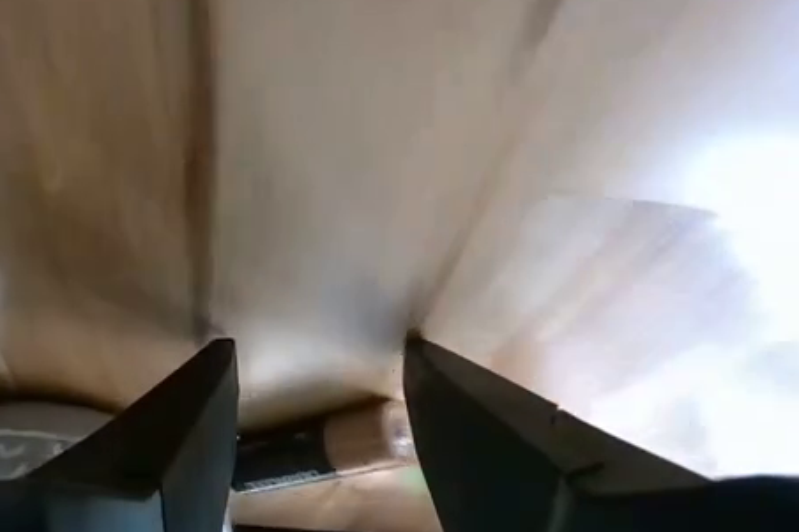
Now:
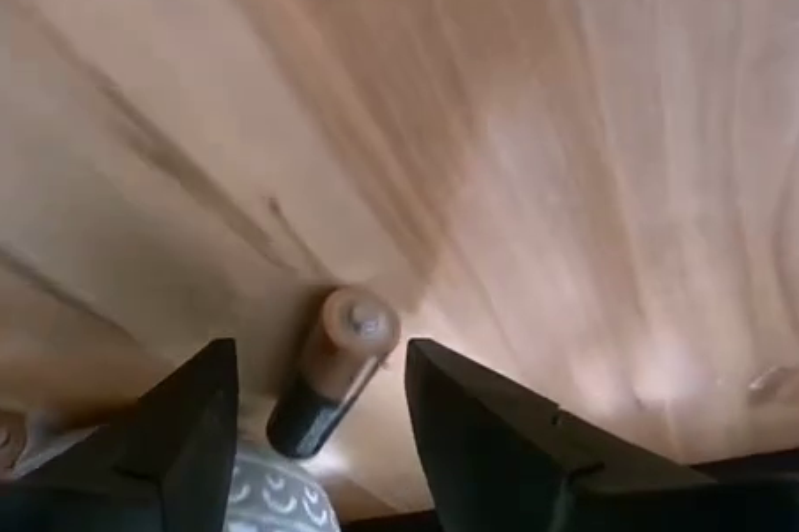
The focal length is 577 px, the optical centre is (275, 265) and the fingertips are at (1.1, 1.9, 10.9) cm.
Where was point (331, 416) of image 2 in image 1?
[311, 481]
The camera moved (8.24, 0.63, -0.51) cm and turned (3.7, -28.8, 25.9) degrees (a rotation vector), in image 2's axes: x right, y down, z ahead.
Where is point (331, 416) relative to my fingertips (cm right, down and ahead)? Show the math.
Match in image 1: (311, 481)
Lens distortion: small
With the camera's turn undone = (311, 481) rotated by (-3.7, 28.8, -25.9) degrees = (774, 456)
Parallax in x = 774 - 331 = 443 px
Pixels from centre = 774 - 275 = 499 px
Depth = (focal length × move right - pixels from centre × move ahead) / parallax = (577 × 8.24 - 499 × (-0.51)) / 443 = (4754.48 - (-254.49)) / 443 = 5008.97 / 443 = 11.3 cm
Right of the camera = (x - centre x) × depth / focal length = (331 - 275) × 11.3 / 577 = 1.1 cm
Down from the camera = (y - centre y) × depth / focal length = (416 - 265) × 11.3 / 577 = 3.0 cm
Offset = (right, down, depth) - fingertips = (1.1, 3.0, 11.3) - (1.1, 1.9, 10.9) = (0.0, 1.1, 0.4) cm
Between the fingers? maybe
